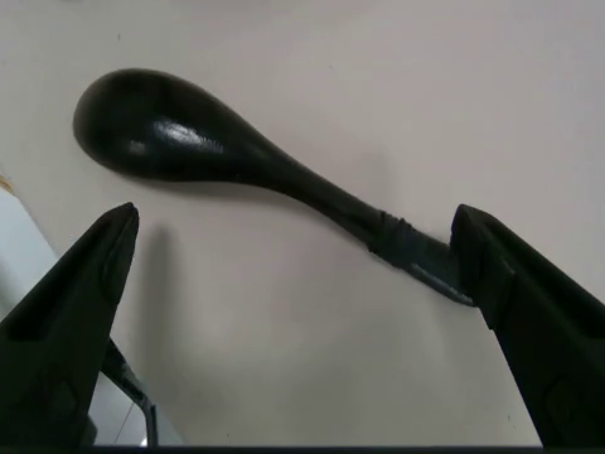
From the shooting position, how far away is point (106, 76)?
0.121 meters

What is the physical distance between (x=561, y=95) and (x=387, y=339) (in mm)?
133

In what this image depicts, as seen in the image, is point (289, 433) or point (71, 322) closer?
point (71, 322)

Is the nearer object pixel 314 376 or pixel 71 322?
pixel 71 322

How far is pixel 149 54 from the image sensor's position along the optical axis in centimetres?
14.0

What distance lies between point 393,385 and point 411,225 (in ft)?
0.173

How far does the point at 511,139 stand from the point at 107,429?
67.5cm

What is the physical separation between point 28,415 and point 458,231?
4.28 inches

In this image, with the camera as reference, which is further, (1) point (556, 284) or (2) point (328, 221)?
(2) point (328, 221)

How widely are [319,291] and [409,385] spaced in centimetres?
4.2

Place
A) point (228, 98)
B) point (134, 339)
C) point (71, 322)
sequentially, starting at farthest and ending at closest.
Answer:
point (228, 98)
point (134, 339)
point (71, 322)

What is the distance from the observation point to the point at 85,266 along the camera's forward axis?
0.279 feet

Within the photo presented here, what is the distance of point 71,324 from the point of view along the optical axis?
2.95 inches

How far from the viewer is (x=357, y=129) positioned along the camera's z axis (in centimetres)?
15.4

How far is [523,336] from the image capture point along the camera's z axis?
90 mm

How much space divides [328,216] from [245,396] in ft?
0.199

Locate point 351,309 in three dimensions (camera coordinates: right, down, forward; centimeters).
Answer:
(1.6, 2.7, 13.7)

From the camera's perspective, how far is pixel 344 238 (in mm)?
142

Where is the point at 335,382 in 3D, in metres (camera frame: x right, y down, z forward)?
(0.010, 0.049, 0.130)

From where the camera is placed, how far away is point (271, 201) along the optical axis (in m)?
0.139

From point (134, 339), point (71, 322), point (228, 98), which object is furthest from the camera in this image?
point (228, 98)

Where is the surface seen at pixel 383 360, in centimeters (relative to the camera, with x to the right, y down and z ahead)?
(2.6, 4.3, 13.6)

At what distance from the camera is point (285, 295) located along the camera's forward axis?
133 mm
